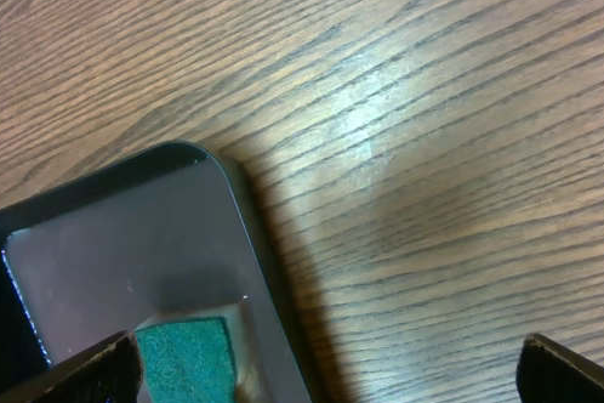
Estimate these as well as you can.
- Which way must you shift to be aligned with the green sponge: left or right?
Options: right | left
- left
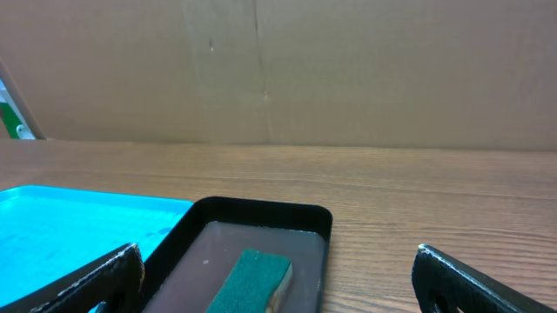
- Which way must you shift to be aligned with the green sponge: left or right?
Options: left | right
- left
